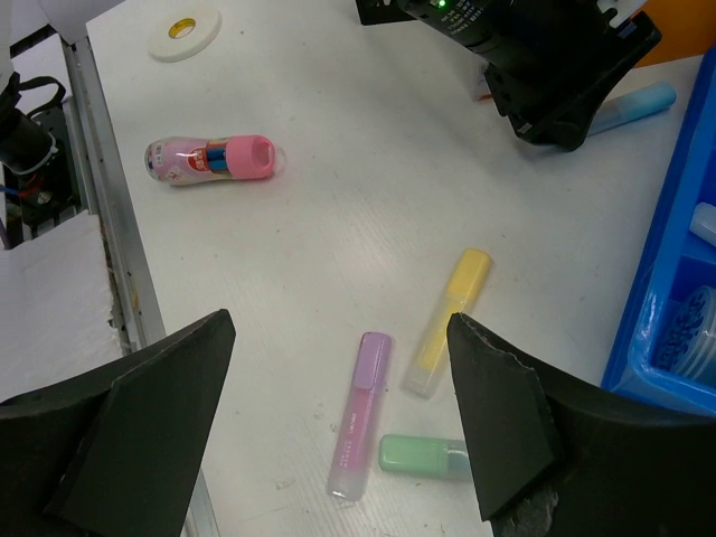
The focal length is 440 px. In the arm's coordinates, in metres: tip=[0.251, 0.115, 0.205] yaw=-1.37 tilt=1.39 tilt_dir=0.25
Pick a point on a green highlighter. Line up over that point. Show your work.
Green highlighter: pixel (411, 455)
Spot straight below the gripper: (408, 423)
Offset right in the picture ≈ 0.002 m
Offset up in the picture ≈ -0.023 m
Picture right, in the arm's axes = (cos(yaw), sin(yaw)) = (cos(-1.37), sin(-1.37)) = (0.199, -0.980)
Picture up, in the arm's axes = (-sin(yaw), cos(yaw)) = (0.980, 0.199)
Move = offset right · picture right + offset up · picture up = 0.002 · (0.199, -0.980) + (-0.023) · (0.980, 0.199) = (-0.022, -0.007) m
Target = tip + move = (0.251, 0.115) + (-0.022, -0.007) = (0.229, 0.108) m
Distance to move = √((-0.022)² + (-0.007)²) = 0.023 m
Already lined up (within 0.02 m)? 0.023 ≥ 0.02, so no
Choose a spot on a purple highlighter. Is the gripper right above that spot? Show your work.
Purple highlighter: pixel (351, 459)
Spot straight below the gripper: (408, 423)
Offset right in the picture ≈ -0.039 m
Offset up in the picture ≈ -0.025 m
Picture right, in the arm's axes = (cos(yaw), sin(yaw)) = (cos(-1.37), sin(-1.37)) = (0.199, -0.980)
Picture up, in the arm's axes = (-sin(yaw), cos(yaw)) = (0.980, 0.199)
Move = offset right · picture right + offset up · picture up = -0.039 · (0.199, -0.980) + (-0.025) · (0.980, 0.199) = (-0.032, 0.033) m
Target = tip + move = (0.251, 0.115) + (-0.032, 0.033) = (0.219, 0.148) m
Distance to move = √((-0.032)² + 0.033²) = 0.046 m
Lined up (within 0.02 m)? 0.046 ≥ 0.02, so no
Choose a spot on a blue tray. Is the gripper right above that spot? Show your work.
Blue tray: pixel (638, 380)
Spot straight below the gripper: (408, 423)
Offset right in the picture ≈ 0.126 m
Offset up in the picture ≈ 0.003 m
Picture right, in the arm's axes = (cos(yaw), sin(yaw)) = (cos(-1.37), sin(-1.37)) = (0.199, -0.980)
Picture up, in the arm's axes = (-sin(yaw), cos(yaw)) = (0.980, 0.199)
Move = offset right · picture right + offset up · picture up = 0.126 · (0.199, -0.980) + 0.003 · (0.980, 0.199) = (0.028, -0.123) m
Target = tip + move = (0.251, 0.115) + (0.028, -0.123) = (0.279, -0.008) m
Distance to move = √(0.028² + (-0.123)²) = 0.126 m
Lined up (within 0.02 m)? 0.126 ≥ 0.02, so no
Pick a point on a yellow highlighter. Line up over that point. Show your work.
Yellow highlighter: pixel (463, 288)
Spot straight below the gripper: (408, 423)
Offset right in the picture ≈ 0.047 m
Offset up in the picture ≈ 0.092 m
Picture right, in the arm's axes = (cos(yaw), sin(yaw)) = (cos(-1.37), sin(-1.37)) = (0.199, -0.980)
Picture up, in the arm's axes = (-sin(yaw), cos(yaw)) = (0.980, 0.199)
Move = offset right · picture right + offset up · picture up = 0.047 · (0.199, -0.980) + 0.092 · (0.980, 0.199) = (0.100, -0.028) m
Target = tip + move = (0.251, 0.115) + (0.100, -0.028) = (0.351, 0.087) m
Distance to move = √(0.100² + (-0.028)²) = 0.104 m
Already lined up (within 0.02 m)? 0.104 ≥ 0.02, so no
